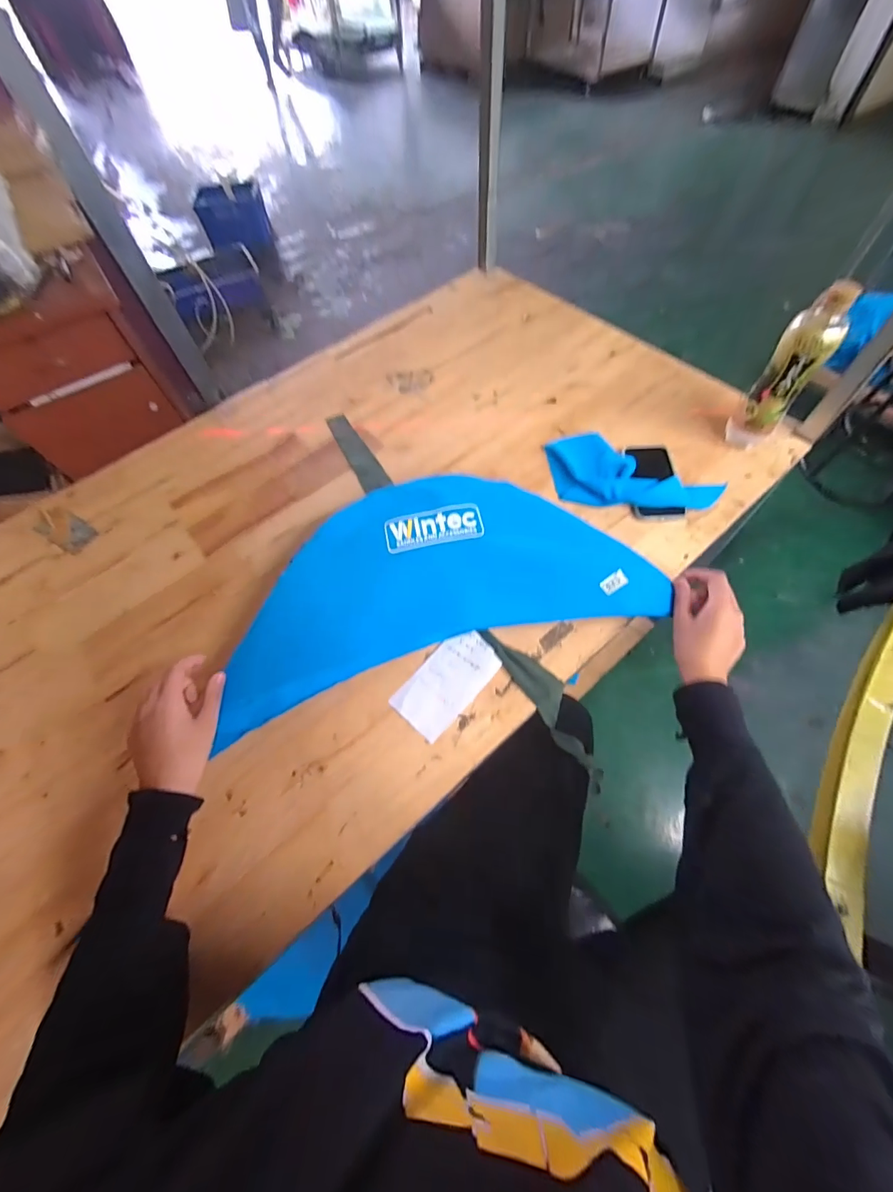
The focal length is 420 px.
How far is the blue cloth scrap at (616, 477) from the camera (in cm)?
66.5
